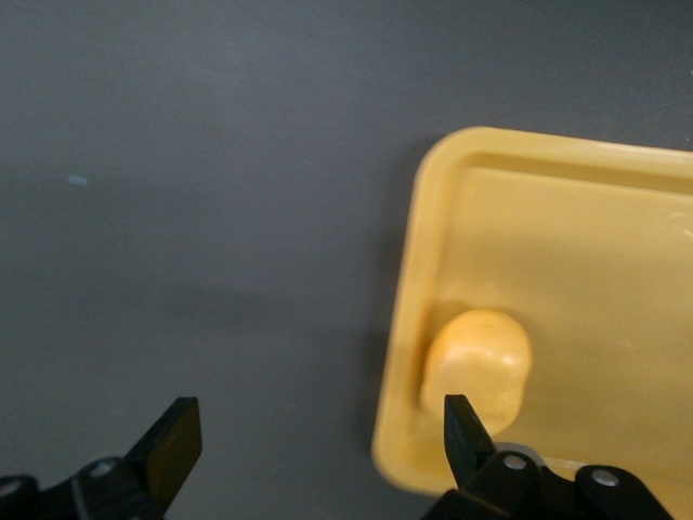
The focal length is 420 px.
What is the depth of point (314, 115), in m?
0.276
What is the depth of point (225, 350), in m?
0.329
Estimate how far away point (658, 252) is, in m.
0.271
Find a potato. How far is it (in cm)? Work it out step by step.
Pixel: (476, 363)
Opposite edges: (426, 360), (527, 379)
Apparent size = √((527 - 426)² + (379 - 360)²) = 103 px
Actual size ≈ 6.3 cm
Distance from the camera = focal length × actual size / apparent size = 420 × 6.3 / 103 = 25.7 cm
